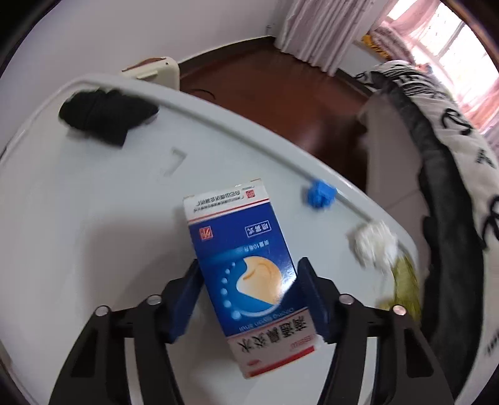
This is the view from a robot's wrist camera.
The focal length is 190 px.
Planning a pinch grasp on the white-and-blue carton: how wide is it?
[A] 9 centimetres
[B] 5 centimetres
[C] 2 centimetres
B

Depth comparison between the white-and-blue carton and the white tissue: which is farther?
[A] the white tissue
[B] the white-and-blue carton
A

